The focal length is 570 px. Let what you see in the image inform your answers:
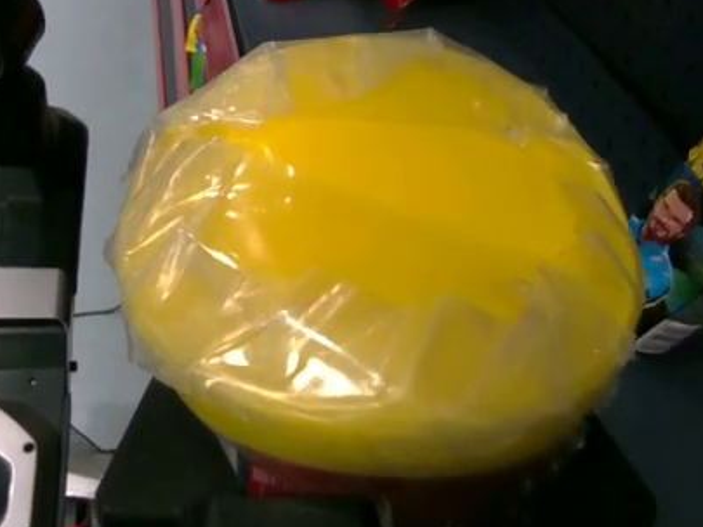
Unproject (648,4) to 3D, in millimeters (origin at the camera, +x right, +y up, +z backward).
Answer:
(222, 196, -446)

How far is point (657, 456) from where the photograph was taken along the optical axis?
0.319 m

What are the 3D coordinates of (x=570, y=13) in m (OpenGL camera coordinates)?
(0.190, 0.221, -0.514)

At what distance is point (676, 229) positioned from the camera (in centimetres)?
30.4

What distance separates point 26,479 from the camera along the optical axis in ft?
1.181

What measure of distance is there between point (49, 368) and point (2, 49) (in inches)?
9.71

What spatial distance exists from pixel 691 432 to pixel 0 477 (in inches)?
16.74

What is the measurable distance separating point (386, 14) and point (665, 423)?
1.401ft

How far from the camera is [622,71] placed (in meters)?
0.474

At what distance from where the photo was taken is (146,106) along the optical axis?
160.5cm

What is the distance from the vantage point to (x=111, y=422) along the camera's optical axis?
3.596 ft

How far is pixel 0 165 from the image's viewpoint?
485mm

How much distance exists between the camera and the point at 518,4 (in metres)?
0.571

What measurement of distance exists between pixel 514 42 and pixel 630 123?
165mm

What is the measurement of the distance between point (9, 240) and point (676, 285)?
477 millimetres

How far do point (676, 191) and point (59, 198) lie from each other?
1.545 feet

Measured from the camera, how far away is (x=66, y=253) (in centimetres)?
46.3

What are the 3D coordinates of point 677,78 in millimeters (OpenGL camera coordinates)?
(235, 135, -434)
